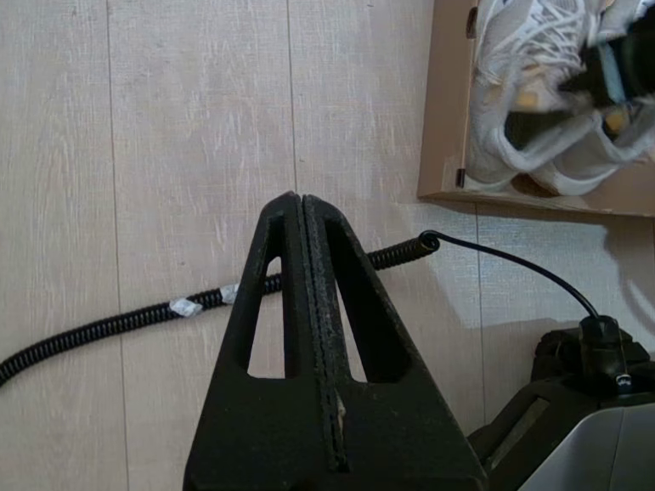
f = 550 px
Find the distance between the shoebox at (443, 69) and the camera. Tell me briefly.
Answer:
Roughly 62.4cm from the viewpoint.
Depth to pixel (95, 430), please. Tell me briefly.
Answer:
It's about 60.8cm away.
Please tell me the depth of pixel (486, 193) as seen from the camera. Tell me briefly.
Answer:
Somewhere near 60.0cm.
